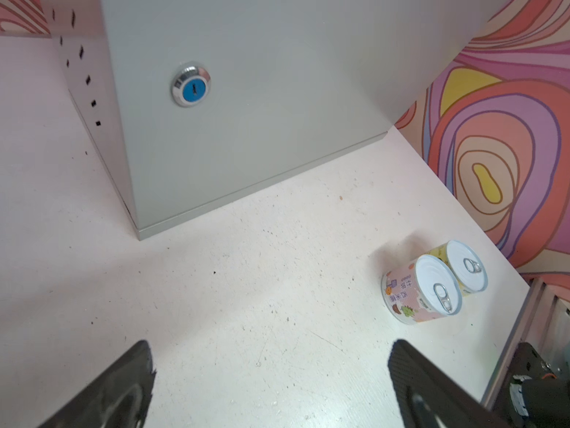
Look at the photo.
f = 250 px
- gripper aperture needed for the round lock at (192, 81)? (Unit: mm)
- Approximately 26 millimeters.
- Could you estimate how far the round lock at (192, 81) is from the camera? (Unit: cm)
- It's about 15.0 centimeters away.
